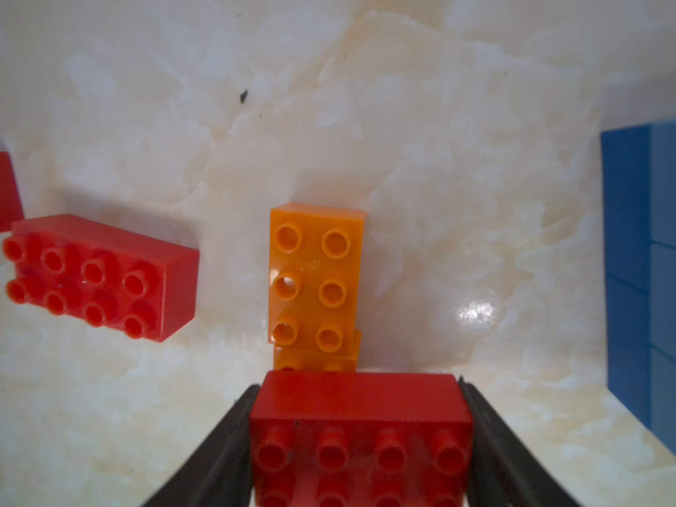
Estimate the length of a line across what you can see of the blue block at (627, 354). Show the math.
Actual size ~ 4.6 cm
Endpoints: (626, 283), (629, 410)
Size in pixels = sqrt((629 - 626)**2 + (410 - 283)**2) = 127 px
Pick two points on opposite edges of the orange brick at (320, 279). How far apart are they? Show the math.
Actual size ~ 3.0 cm
Endpoints: (269, 276), (358, 282)
Size in pixels = sqrt((358 - 269)**2 + (282 - 276)**2) = 89 px
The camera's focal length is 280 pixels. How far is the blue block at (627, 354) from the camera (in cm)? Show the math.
Distance from the camera = focal length * actual size / size in pixels = 280 * 4.6 / 127 = 10.1 cm
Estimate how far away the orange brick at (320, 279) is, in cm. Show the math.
Distance from the camera = focal length * actual size / size in pixels = 280 * 3.0 / 89 = 9.4 cm
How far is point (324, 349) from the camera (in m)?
0.10
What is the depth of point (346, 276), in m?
0.09
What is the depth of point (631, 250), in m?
0.09
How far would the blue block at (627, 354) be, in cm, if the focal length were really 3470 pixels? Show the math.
Distance from the camera = focal length * actual size / size in pixels = 3470 * 4.6 / 127 = 125.7 cm
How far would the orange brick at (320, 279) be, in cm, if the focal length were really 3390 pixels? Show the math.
Distance from the camera = focal length * actual size / size in pixels = 3390 * 3.0 / 89 = 114.3 cm
